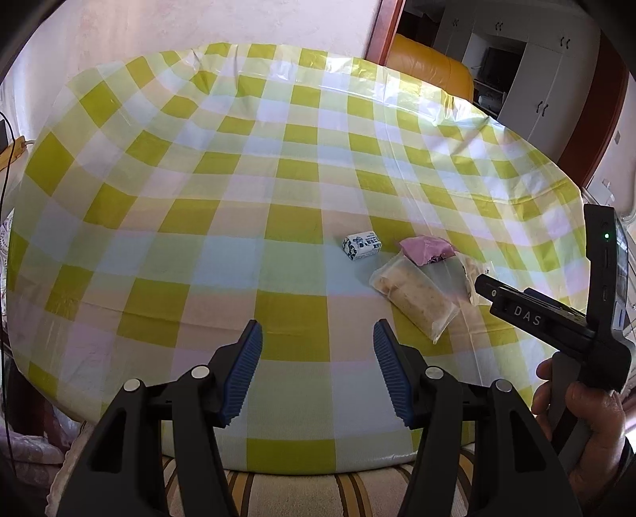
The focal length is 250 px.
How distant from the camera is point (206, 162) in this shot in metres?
0.292

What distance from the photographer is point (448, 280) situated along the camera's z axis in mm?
239

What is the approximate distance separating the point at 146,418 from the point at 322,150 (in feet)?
1.288

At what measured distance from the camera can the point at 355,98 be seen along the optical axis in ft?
1.389

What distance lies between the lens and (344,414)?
143 mm

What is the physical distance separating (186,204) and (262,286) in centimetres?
14.0

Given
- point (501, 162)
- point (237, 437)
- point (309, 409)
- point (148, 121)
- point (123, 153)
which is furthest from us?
point (501, 162)

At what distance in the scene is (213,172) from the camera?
0.928 ft

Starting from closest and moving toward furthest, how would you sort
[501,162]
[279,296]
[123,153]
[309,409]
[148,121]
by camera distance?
1. [309,409]
2. [279,296]
3. [123,153]
4. [148,121]
5. [501,162]

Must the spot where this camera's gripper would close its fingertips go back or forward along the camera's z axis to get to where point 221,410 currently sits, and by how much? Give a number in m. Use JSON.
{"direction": "back", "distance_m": 0.071}

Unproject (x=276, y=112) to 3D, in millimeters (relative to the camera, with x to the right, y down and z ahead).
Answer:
(-78, -279, 384)

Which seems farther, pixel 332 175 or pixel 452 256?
pixel 332 175

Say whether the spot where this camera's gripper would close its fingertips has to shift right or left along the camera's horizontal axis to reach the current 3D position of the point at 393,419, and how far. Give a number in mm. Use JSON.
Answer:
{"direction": "right", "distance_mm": 54}

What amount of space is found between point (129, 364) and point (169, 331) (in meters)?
0.044

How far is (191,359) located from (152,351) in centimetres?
3.3

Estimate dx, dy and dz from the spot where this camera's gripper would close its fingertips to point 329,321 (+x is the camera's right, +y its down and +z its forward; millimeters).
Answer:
(8, 9, 56)

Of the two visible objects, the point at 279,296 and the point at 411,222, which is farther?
the point at 411,222

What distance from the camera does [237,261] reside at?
8.10 inches

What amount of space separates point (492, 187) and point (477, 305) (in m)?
0.314

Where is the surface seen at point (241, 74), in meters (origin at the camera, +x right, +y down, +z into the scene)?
(-0.154, -0.381, 0.362)

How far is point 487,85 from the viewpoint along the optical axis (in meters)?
1.728

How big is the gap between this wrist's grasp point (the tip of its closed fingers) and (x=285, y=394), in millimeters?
58

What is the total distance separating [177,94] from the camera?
0.983ft

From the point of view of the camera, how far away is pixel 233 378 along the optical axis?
0.074m

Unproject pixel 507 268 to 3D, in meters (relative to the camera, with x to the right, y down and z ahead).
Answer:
(0.277, 0.005, 0.283)

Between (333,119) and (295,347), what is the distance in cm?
41.2

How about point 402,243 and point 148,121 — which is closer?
point 402,243
